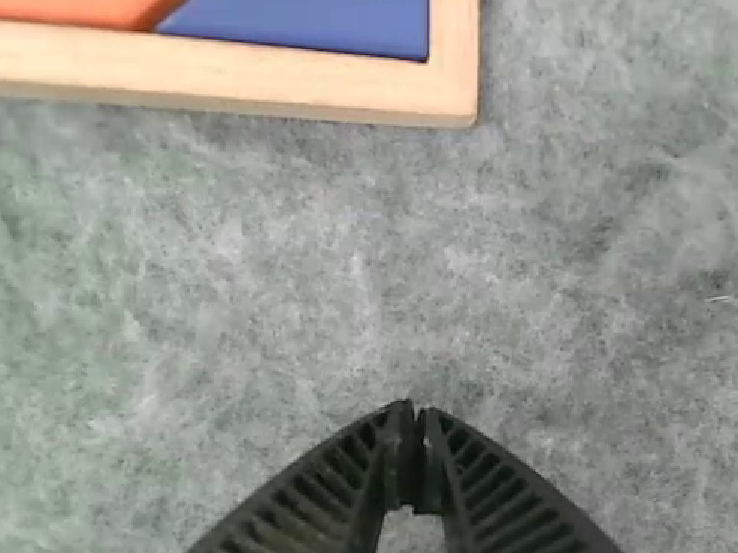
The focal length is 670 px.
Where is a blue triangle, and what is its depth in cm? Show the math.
Pixel: (365, 6)
Endpoints: (178, 8), (428, 8)
Span in the image = 428 - 178 = 250 px
Physical span ≈ 4.5 cm
Distance = focal length × physical span / span in the image = 670 × 4.5 / 250 = 12.1 cm
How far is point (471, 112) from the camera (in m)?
0.130
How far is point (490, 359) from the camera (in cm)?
13.7
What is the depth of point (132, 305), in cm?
12.4
